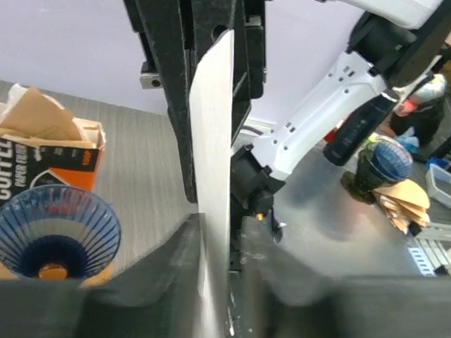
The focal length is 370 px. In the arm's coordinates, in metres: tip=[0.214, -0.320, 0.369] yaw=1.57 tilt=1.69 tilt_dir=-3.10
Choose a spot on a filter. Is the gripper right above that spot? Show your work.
Filter: pixel (57, 230)
Spot straight below the gripper: below the image
Error right in the image ~ -0.092 m
Error up in the image ~ 0.122 m
Image right, in the arm's axes = (cos(yaw), sin(yaw)) = (cos(1.57), sin(1.57)) = (0.001, 1.000)
Image up, in the arm's axes = (-sin(yaw), cos(yaw)) = (-1.000, 0.001)
Move = error right * image right + error up * image up = -0.092 * (0.001, 1.000) + 0.122 * (-1.000, 0.001) = (-0.122, -0.092) m
New position = tip + move = (0.214, -0.320) + (-0.122, -0.092) = (0.092, -0.412) m
Length of the move = sqrt((-0.122)**2 + (-0.092)**2) = 0.153 m
Lined up (within 0.02 m)? 0.153 >= 0.02, so no
